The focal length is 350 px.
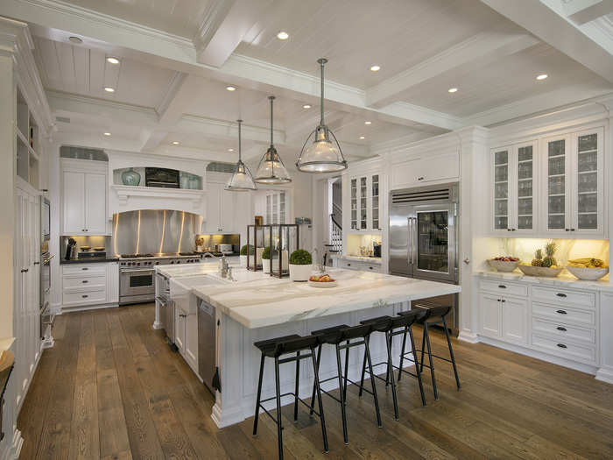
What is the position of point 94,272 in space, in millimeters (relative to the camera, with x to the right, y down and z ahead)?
(-3657, 724, 6066)

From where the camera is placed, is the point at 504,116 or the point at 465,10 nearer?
the point at 465,10

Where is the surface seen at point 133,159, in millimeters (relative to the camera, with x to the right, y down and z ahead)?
(-3180, -1304, 6477)

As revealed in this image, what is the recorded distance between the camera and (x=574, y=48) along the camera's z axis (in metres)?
2.64

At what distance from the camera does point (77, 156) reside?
6117 millimetres

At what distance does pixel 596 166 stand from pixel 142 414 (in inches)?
185

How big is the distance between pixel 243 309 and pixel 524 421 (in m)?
2.23

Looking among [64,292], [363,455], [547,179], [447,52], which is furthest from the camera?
[64,292]

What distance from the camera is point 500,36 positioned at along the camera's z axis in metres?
2.72

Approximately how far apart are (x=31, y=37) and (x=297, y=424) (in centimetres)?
335

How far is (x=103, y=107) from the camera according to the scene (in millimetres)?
4336

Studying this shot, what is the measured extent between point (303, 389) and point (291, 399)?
0.13 meters

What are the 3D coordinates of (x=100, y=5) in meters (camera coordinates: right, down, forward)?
(-1.45, -1.57, 2.47)

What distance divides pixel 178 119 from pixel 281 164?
5.13 feet

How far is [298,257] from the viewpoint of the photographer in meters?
3.42

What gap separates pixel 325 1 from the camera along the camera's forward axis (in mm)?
2391

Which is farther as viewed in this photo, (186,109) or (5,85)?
(186,109)

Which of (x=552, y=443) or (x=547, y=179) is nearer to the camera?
(x=552, y=443)

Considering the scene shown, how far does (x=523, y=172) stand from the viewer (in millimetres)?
4094

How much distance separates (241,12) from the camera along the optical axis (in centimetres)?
224

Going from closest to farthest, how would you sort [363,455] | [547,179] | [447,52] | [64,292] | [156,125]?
[363,455], [447,52], [547,179], [156,125], [64,292]

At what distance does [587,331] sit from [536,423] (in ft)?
4.64

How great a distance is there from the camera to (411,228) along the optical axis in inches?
199
